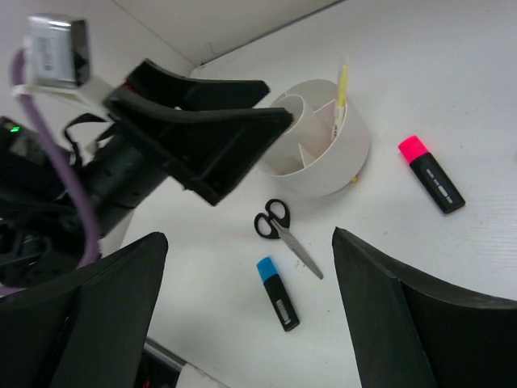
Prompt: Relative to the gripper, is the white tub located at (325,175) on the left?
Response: no

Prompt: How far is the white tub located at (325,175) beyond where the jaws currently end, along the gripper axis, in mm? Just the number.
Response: 188

